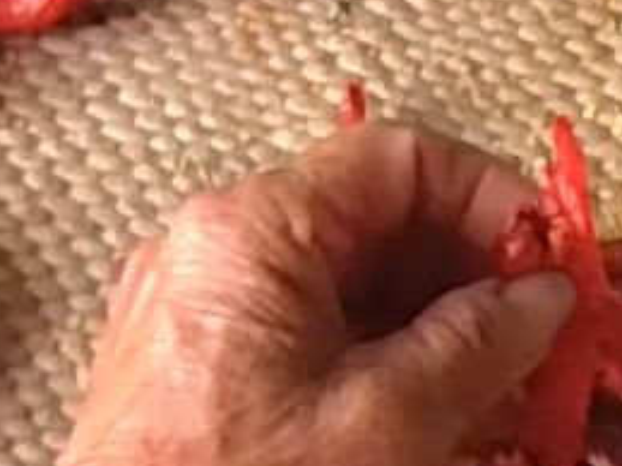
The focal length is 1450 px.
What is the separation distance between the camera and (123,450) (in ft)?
0.764

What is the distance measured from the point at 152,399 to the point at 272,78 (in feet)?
0.796

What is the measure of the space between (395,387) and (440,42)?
0.252 m

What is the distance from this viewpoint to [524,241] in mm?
273

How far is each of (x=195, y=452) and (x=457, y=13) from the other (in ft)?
0.930

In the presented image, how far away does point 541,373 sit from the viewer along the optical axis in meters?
0.284

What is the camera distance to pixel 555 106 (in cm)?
46.0

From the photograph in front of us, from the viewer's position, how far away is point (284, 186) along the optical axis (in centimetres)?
25.3

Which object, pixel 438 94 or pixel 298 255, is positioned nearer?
pixel 298 255

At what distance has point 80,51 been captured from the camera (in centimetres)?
47.6

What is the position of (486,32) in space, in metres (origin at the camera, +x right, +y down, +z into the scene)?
(0.058, -0.066, 0.477)

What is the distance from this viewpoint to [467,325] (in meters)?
0.258

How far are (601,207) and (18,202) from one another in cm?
17.6

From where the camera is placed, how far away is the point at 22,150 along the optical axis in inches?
17.81

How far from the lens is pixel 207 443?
23.0 cm

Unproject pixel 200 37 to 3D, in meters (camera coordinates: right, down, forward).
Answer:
(-0.036, -0.065, 0.477)

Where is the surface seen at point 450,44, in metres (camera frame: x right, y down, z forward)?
(0.045, -0.062, 0.474)
